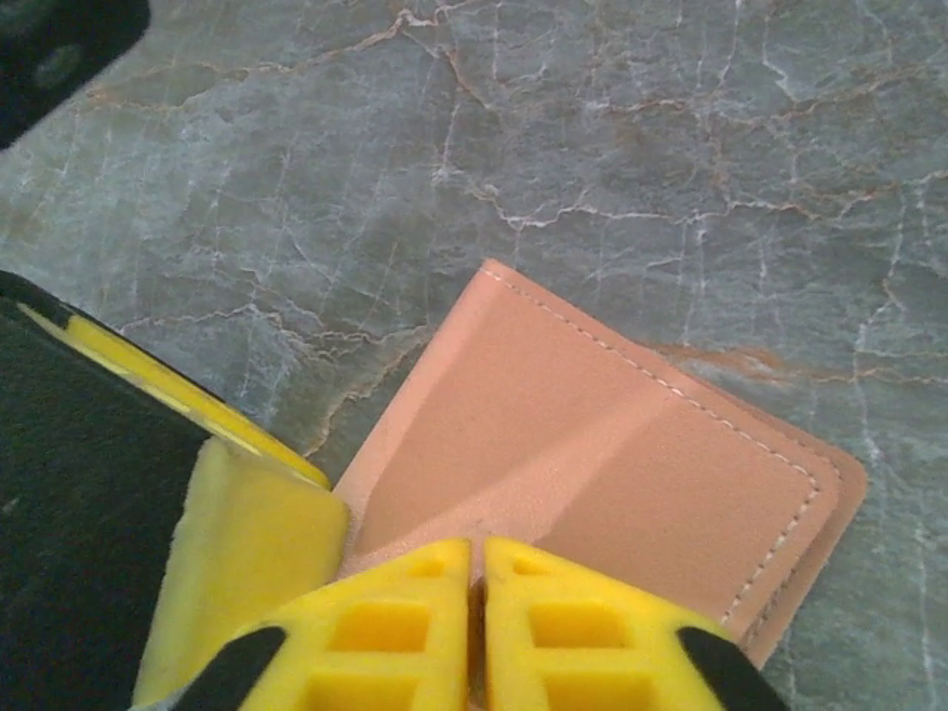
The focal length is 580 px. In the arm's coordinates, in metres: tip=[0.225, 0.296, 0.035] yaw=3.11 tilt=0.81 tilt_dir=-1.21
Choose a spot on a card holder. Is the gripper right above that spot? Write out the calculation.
Card holder: pixel (541, 430)
Going straight down, the gripper lands at: (525, 559)
Gap right in the image: about 0.009 m
Gap up in the image: about 0.022 m
Image right, in the arm's axes = (cos(yaw), sin(yaw)) = (cos(3.11), sin(3.11)) = (-1.000, 0.032)
Image up, in the arm's axes = (-sin(yaw), cos(yaw)) = (-0.032, -1.000)
Move = gap right * image right + gap up * image up = 0.009 * (-1.000, 0.032) + 0.022 * (-0.032, -1.000) = (-0.010, -0.022) m
Goal = tip + move = (0.225, 0.296) + (-0.010, -0.022) = (0.215, 0.274) m
Distance to move = sqrt((-0.010)^2 + (-0.022)^2) = 0.024 m
Lined up (within 0.02 m)? 0.024 >= 0.02, so no
